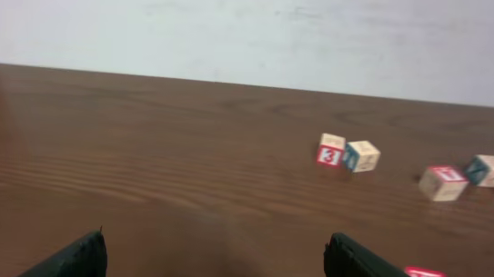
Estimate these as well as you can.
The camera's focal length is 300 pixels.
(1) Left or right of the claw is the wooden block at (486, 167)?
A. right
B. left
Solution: A. right
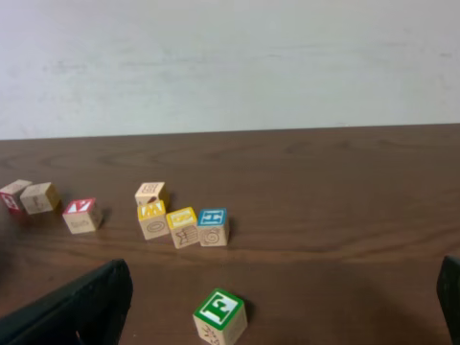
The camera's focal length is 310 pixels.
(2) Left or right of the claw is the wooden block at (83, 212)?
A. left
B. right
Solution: A. left
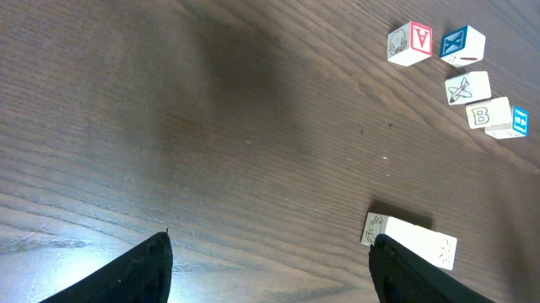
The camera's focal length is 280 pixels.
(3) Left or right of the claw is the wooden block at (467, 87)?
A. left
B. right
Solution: B. right
